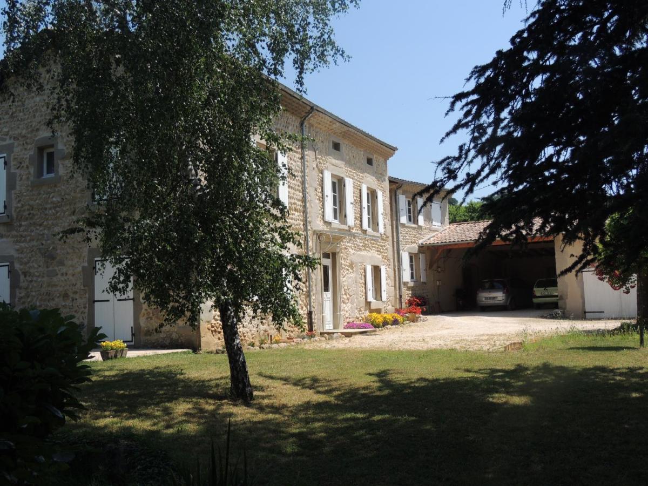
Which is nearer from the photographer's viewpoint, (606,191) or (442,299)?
(606,191)

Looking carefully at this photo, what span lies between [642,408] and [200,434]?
3935mm

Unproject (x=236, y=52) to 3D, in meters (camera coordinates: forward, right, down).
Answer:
(6.34, -0.95, -2.08)

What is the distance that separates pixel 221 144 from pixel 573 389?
14.8ft

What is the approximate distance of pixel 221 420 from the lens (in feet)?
18.0

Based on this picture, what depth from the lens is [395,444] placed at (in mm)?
4516

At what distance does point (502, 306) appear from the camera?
23.5m

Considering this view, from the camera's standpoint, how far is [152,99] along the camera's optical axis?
5637 millimetres

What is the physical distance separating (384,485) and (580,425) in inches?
80.8

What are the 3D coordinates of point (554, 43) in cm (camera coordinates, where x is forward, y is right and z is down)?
(464, 184, -159)

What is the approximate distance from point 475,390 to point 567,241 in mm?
2565

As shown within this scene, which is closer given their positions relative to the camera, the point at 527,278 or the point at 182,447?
the point at 182,447

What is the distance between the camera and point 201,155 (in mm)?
6105

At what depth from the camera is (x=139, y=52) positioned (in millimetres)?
5645

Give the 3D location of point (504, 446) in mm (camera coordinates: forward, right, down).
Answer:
(4340, 1348, 1517)

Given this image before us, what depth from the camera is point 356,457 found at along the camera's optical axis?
425 centimetres

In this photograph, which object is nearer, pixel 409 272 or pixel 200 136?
pixel 200 136

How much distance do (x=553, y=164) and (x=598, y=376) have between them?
3615 millimetres

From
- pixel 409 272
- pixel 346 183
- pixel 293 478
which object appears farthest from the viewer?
pixel 409 272

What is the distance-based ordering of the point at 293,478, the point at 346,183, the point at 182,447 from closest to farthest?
the point at 293,478 < the point at 182,447 < the point at 346,183

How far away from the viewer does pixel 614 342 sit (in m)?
10.2

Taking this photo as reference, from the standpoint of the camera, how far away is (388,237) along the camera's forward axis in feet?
61.9

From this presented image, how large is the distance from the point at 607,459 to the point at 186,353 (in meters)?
7.76
